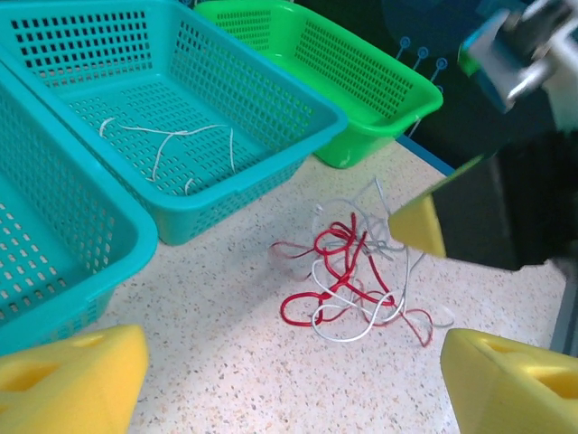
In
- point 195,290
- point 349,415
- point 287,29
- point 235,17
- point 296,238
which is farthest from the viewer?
point 287,29

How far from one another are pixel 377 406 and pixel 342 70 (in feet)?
1.848

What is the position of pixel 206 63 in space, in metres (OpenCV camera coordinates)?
(-0.117, -0.216, 0.495)

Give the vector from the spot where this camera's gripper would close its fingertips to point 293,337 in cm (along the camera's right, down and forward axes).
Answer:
(0.3, 7.7, 22.9)

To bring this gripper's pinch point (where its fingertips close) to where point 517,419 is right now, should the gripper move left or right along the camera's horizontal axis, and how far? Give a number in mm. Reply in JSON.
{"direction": "right", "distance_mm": 41}

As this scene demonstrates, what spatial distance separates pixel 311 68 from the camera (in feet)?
2.260

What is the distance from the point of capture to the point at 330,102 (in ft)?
1.380

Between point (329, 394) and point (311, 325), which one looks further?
point (311, 325)

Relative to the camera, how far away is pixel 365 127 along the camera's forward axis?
1.383 feet

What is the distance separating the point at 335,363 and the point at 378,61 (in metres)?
0.514

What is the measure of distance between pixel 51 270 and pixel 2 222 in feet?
0.228

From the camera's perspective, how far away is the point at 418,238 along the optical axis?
19.6 centimetres

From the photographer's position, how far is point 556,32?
152 millimetres

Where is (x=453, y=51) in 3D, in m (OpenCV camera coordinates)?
(0.262, -0.262, 0.553)

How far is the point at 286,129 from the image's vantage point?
0.456 metres

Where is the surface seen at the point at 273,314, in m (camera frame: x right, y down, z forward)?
(-0.015, 0.092, 0.333)

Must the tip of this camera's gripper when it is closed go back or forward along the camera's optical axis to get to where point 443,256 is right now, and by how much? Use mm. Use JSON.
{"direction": "forward", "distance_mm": 93}

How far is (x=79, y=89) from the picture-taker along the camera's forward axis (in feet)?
1.517

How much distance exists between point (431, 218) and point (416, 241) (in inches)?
0.76

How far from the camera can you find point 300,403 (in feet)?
0.936

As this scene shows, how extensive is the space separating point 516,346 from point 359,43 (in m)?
0.645

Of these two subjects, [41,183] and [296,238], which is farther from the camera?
[296,238]

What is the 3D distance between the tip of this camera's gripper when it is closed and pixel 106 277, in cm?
15.4

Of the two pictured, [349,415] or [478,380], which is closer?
[478,380]

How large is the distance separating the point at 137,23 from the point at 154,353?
1.452ft

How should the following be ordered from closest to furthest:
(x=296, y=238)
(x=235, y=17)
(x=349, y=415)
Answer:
(x=349, y=415), (x=296, y=238), (x=235, y=17)

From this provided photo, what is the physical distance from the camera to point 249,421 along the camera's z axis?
267 mm
